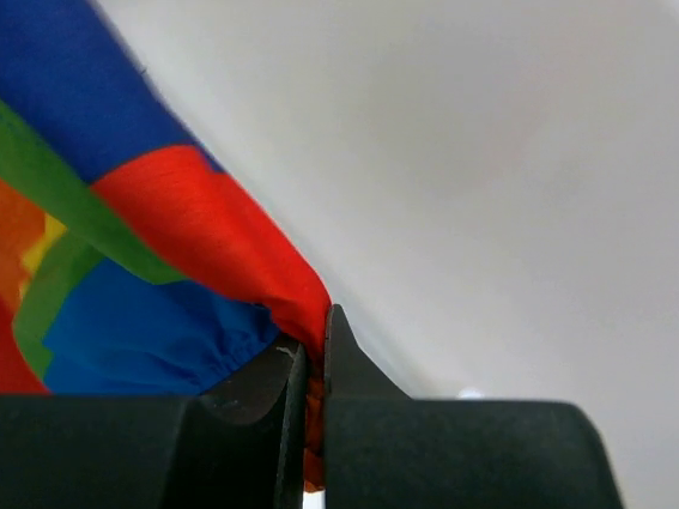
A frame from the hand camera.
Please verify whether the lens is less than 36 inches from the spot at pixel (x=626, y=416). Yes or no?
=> yes
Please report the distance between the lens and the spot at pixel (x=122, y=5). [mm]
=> 697 millimetres
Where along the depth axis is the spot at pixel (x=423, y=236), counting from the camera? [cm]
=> 60.7 centimetres
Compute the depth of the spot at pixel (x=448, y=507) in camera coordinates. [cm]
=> 2.9 centimetres
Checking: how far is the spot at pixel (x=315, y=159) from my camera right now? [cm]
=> 64.4 centimetres
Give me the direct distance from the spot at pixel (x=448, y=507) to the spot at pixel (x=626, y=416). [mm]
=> 669 millimetres
